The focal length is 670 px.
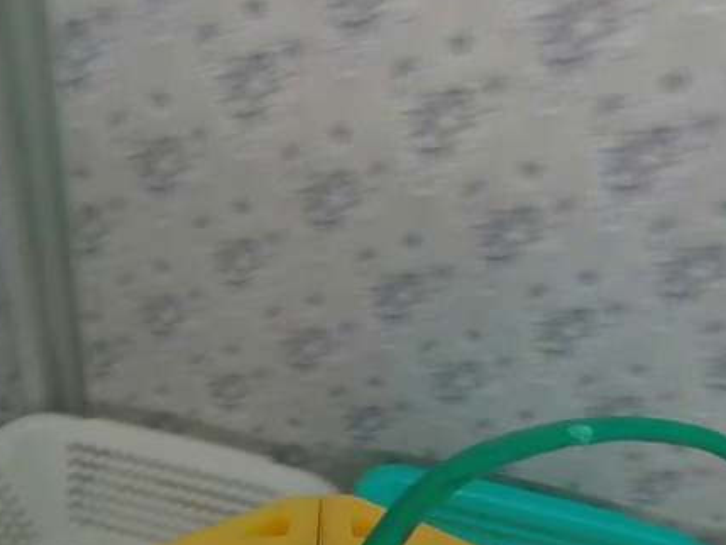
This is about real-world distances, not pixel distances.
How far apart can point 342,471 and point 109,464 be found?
19.8cm

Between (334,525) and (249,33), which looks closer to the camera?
(334,525)

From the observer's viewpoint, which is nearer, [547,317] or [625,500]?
[547,317]

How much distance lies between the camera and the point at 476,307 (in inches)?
18.33

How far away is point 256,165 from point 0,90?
0.161 metres

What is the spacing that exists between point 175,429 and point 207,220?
222 mm

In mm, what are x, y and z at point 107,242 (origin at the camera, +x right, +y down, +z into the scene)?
(-189, -22, 476)

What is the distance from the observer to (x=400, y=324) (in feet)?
1.582

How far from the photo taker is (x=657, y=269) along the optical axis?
43.3 cm

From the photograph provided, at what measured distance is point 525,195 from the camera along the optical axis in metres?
0.416

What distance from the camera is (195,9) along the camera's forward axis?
377 millimetres

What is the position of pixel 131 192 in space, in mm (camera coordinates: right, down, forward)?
(-161, -56, 449)

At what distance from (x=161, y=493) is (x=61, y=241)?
0.204 m

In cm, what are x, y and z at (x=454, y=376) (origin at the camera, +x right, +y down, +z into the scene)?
(6.7, 7.8, 50.2)

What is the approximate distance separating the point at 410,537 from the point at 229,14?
0.360m

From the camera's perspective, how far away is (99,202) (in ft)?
1.504

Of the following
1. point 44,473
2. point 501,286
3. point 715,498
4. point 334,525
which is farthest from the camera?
point 715,498

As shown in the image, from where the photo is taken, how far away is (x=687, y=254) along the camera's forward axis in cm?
42.5

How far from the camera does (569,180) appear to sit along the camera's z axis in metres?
0.407

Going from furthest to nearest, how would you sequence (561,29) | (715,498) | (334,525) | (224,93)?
1. (715,498)
2. (224,93)
3. (561,29)
4. (334,525)

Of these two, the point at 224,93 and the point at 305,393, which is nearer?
the point at 224,93

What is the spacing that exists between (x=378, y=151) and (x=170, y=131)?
0.135 meters

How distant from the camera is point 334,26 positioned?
0.374 metres
